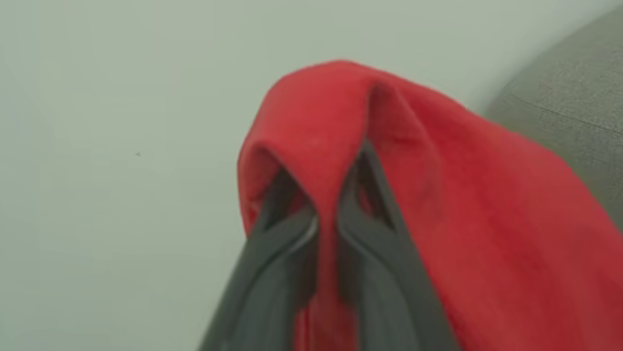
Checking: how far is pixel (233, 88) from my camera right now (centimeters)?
approx. 51.4 cm

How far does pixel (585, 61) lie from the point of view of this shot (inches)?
approx. 23.0 in

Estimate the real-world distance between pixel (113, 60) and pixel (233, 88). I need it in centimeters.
approx. 11.4 cm

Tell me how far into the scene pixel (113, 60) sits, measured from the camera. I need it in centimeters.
approx. 44.6 cm

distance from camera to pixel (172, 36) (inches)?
approx. 18.3 in

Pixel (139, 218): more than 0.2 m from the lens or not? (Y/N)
Y

